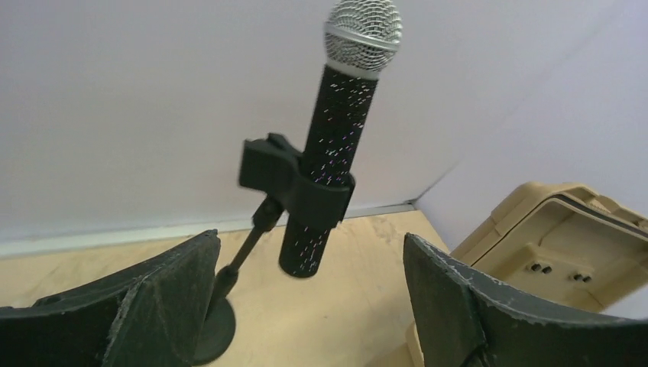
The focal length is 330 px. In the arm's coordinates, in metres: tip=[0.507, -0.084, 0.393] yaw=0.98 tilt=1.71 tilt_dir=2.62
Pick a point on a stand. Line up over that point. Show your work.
Stand: at (315, 202)
Where the gripper would land: below the picture
Error right in the picture ~ 0.025 m
Error up in the picture ~ 0.087 m
Picture right, in the arm's axes = (cos(yaw), sin(yaw)) = (cos(0.98), sin(0.98)) = (0.557, 0.830)
Picture up, in the arm's axes = (-sin(yaw), cos(yaw)) = (-0.830, 0.557)
Move = error right * picture right + error up * picture up = 0.025 * (0.557, 0.830) + 0.087 * (-0.830, 0.557) = (-0.058, 0.069) m
New position = tip + move = (0.507, -0.084) + (-0.058, 0.069) = (0.449, -0.015) m
Distance to move = sqrt((-0.058)**2 + 0.069**2) = 0.090 m
Lined up already (within 0.02 m)? 0.090 >= 0.02, so no
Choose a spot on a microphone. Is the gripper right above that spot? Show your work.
Microphone: at (363, 27)
Where the gripper would land: below the picture
Error right in the picture ~ -0.004 m
Error up in the picture ~ 0.112 m
Picture right, in the arm's axes = (cos(yaw), sin(yaw)) = (cos(0.98), sin(0.98)) = (0.557, 0.830)
Picture up, in the arm's axes = (-sin(yaw), cos(yaw)) = (-0.830, 0.557)
Move = error right * picture right + error up * picture up = -0.004 * (0.557, 0.830) + 0.112 * (-0.830, 0.557) = (-0.095, 0.059) m
New position = tip + move = (0.507, -0.084) + (-0.095, 0.059) = (0.412, -0.025) m
Distance to move = sqrt((-0.095)**2 + 0.059**2) = 0.112 m
Lined up (within 0.02 m)? 0.112 >= 0.02, so no
